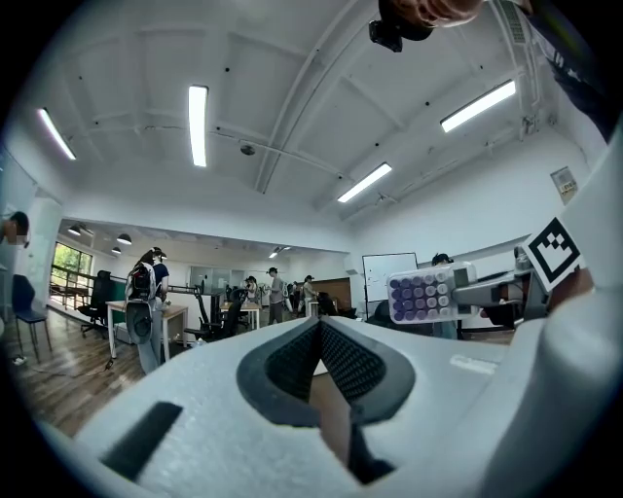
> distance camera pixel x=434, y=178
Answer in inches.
Pixel x=434, y=178 sits 90.6 inches from the camera.
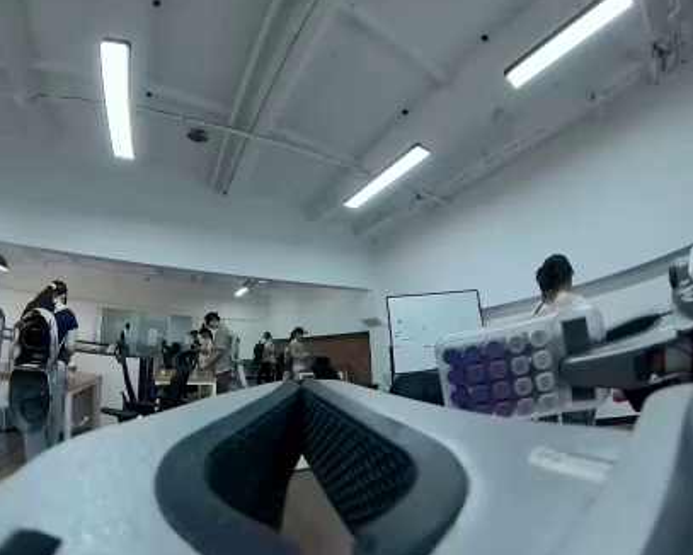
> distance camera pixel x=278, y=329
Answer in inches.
Pixel x=278, y=329 sits 245.3 inches from the camera.
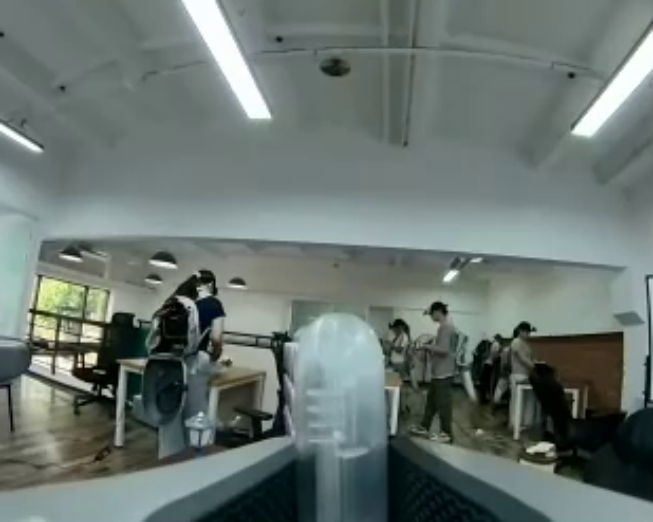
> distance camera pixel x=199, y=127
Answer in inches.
Pixel x=199, y=127 sits 150.7 inches from the camera.
